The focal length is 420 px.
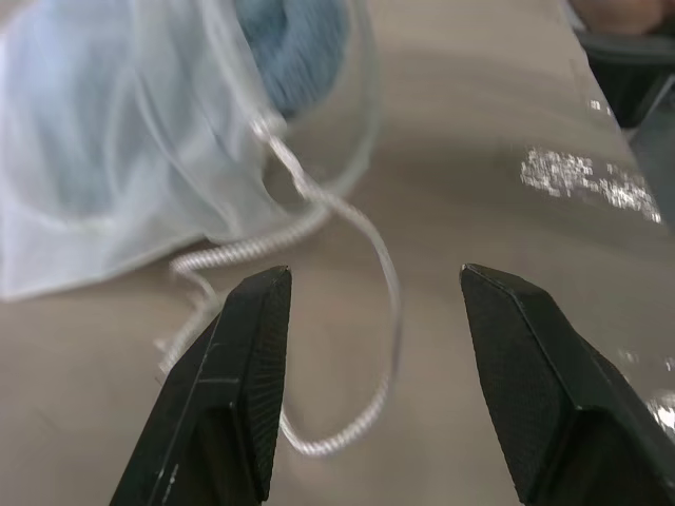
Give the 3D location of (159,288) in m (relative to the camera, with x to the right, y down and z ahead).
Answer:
(-0.060, 0.012, 0.141)

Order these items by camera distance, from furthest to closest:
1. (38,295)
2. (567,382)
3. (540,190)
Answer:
(540,190) → (38,295) → (567,382)

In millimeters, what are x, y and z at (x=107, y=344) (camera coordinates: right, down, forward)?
(-71, 28, 127)

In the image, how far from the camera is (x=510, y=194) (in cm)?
21.2

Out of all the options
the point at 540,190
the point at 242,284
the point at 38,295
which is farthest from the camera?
the point at 540,190

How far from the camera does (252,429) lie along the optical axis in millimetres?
62

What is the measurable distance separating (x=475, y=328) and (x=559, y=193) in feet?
0.53

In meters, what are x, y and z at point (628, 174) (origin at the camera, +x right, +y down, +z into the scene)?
(0.170, -0.046, 0.241)

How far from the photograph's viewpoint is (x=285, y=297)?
93 mm

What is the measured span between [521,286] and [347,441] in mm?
59

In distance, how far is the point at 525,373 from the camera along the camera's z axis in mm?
67

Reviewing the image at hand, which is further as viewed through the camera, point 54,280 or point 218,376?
point 54,280

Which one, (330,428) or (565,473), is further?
(330,428)

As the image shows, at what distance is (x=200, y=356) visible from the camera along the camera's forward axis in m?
0.07

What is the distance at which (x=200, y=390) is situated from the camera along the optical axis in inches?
2.37

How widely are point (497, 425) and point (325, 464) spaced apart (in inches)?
1.82

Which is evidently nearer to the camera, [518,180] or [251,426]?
[251,426]

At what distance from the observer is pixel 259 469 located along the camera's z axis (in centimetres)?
6.6

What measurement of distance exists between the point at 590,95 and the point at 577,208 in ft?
0.51

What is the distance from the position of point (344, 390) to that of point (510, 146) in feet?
0.63

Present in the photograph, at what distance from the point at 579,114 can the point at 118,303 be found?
12.09 inches

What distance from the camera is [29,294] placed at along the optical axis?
0.451ft

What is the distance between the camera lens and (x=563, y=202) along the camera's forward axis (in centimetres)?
21.4
